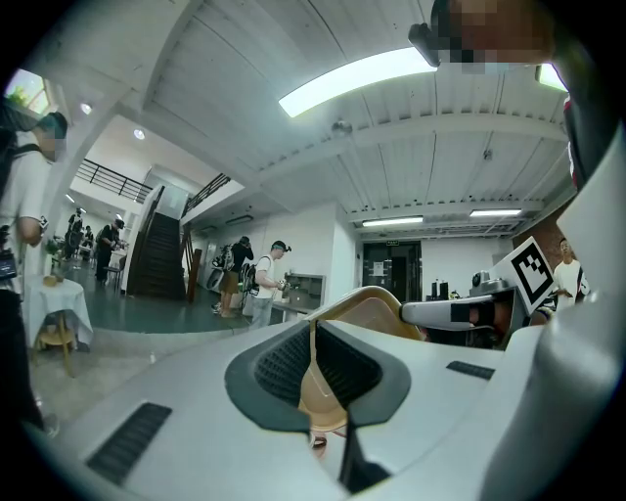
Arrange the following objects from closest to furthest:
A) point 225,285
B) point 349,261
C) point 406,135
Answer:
point 406,135 → point 225,285 → point 349,261

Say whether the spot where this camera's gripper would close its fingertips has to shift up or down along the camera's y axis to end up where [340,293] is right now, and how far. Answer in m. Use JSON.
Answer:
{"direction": "down", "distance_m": 0.941}

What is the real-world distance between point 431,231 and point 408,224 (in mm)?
990

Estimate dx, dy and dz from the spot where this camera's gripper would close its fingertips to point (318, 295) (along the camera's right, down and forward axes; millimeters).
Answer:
(87, 830, 2529)

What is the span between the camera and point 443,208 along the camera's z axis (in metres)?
2.60

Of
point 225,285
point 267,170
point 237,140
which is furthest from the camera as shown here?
point 225,285

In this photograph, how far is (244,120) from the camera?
4.751 ft

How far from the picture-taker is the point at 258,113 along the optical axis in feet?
4.50

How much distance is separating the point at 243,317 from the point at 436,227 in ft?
17.13

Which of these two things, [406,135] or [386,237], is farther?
[386,237]

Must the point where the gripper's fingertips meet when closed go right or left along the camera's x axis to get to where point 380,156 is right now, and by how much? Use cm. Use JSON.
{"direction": "right", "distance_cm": 97.8}

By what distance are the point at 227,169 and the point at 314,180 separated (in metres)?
1.50

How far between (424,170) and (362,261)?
366.9 cm

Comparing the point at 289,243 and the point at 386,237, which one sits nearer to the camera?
the point at 289,243

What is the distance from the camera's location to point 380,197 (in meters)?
2.85

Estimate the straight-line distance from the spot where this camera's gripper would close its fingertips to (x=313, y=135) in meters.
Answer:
2.17

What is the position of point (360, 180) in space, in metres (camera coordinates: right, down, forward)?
(0.836, -1.175, 2.442)

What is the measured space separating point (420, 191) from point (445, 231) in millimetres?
2299

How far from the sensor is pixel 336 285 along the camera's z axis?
291.2cm

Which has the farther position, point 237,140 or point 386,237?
point 386,237

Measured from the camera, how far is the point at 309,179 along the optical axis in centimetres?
257.3

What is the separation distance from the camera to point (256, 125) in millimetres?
1537

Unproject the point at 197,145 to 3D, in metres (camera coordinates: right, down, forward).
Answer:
(-1.611, -1.412, 1.508)

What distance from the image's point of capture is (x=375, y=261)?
494.6 cm

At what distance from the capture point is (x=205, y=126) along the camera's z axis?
144.2 cm

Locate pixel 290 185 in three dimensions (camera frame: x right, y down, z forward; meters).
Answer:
(-0.438, -1.214, 2.798)

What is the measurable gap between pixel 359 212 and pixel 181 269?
5269mm
